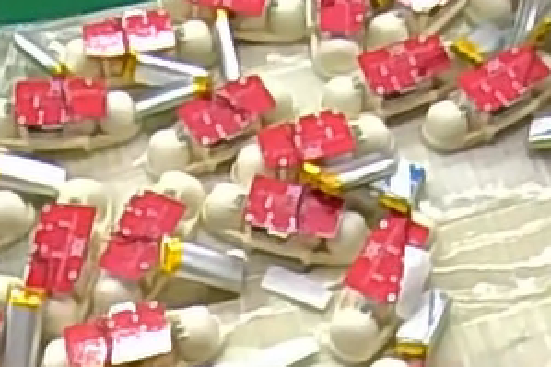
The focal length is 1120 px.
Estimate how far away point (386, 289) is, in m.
0.403
